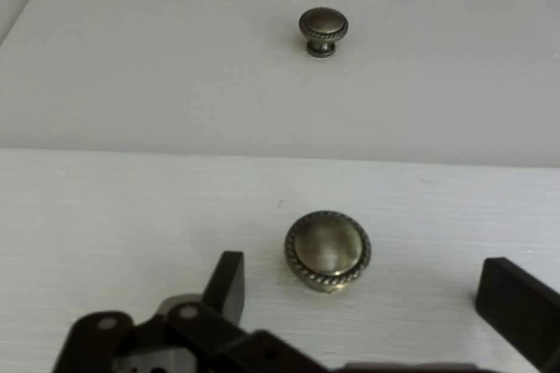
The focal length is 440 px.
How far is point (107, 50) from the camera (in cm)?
26.8
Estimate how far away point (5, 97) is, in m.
0.25
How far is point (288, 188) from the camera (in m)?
0.20
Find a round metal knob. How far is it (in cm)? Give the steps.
Pixel: (321, 21)
Edges: (306, 37), (347, 23)
Apparent span = sqrt((347 - 306)^2 + (37 - 23)^2) = 43 px
Actual span ≈ 2.5 cm
Distance from the camera = focal length * actual span / apparent span = 440 * 2.5 / 43 = 25.6 cm
